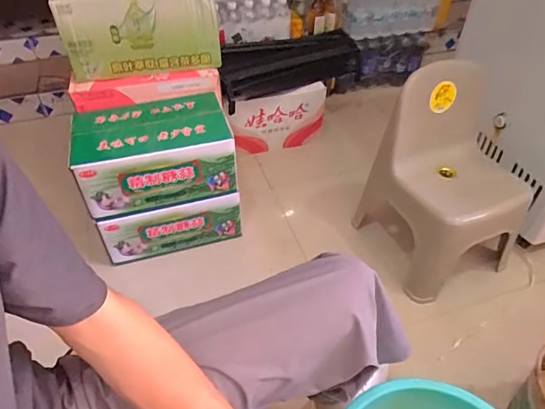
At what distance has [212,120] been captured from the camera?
3.416 feet

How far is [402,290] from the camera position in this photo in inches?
44.00

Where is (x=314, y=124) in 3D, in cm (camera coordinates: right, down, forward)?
(14.5, -27.7, 143.5)

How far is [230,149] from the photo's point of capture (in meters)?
1.027

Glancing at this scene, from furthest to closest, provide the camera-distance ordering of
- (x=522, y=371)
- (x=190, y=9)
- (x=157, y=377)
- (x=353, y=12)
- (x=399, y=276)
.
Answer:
(x=353, y=12) > (x=399, y=276) > (x=190, y=9) > (x=522, y=371) > (x=157, y=377)

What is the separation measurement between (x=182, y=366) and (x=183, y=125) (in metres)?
0.747

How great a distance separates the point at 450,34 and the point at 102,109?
1664mm

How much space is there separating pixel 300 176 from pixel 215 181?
0.464 metres

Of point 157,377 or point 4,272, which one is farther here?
point 157,377

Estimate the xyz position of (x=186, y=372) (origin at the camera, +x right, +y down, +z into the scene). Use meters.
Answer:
(-0.082, 0.161, 0.398)

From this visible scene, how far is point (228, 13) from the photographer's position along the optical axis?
1.397 meters

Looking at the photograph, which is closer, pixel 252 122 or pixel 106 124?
pixel 106 124

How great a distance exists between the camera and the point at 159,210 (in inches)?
42.49

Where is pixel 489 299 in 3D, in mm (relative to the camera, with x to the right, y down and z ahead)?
(605, 264, 1161)

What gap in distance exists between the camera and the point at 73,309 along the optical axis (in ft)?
1.133

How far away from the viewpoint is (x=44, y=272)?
1.052 feet

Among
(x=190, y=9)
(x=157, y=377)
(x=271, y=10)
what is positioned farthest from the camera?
(x=271, y=10)

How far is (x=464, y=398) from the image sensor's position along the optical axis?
2.127 ft

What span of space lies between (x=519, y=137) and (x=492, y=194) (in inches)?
8.42

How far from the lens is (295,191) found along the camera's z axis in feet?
4.768

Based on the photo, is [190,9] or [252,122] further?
[252,122]

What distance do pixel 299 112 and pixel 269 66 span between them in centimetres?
19.0

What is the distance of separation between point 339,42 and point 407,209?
0.767 metres
